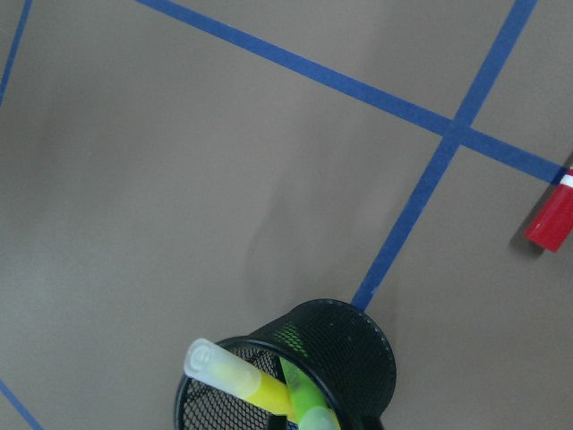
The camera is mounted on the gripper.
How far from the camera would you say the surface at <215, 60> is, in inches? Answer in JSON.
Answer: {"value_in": 11.6}
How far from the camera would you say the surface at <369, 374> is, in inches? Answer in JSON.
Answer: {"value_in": 8.5}
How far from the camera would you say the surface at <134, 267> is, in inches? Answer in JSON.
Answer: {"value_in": 13.1}
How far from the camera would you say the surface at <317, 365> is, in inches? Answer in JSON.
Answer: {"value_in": 7.2}
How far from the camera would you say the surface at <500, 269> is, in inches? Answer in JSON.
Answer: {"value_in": 8.7}
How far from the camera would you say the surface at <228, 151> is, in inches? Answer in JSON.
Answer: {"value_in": 11.5}
